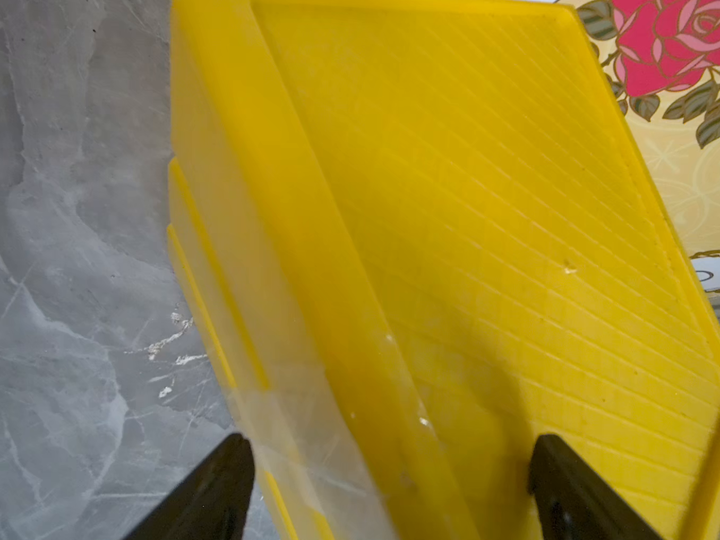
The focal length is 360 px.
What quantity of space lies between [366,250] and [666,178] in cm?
50.0

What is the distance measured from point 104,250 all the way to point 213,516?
0.23m

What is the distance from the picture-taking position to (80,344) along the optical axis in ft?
0.78

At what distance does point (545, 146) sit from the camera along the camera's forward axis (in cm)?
13.1

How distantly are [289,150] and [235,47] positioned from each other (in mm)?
24

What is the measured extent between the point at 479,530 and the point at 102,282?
0.26 metres

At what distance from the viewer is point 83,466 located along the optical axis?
227 mm

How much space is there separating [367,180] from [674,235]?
16.3 centimetres

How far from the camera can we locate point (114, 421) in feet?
0.78

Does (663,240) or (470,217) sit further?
(663,240)

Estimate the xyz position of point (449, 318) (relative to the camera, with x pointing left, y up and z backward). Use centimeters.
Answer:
(-2.4, -1.2, -9.2)

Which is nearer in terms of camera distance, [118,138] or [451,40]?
[451,40]

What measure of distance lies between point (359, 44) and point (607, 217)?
119 mm

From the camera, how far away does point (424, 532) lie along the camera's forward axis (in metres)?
0.07

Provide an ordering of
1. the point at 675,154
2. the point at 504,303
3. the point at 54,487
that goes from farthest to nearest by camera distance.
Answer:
the point at 675,154, the point at 54,487, the point at 504,303

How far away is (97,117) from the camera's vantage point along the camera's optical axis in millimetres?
268

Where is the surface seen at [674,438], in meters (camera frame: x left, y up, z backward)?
(-0.121, -0.060, -0.130)

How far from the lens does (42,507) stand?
8.53 inches

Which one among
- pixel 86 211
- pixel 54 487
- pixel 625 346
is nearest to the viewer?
pixel 625 346

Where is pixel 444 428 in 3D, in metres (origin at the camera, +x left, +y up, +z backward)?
(-0.020, -0.035, -0.084)

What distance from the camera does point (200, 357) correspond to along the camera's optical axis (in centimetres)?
26.6

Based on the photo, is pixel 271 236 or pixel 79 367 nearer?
pixel 271 236

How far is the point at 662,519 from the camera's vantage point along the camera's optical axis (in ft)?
0.38
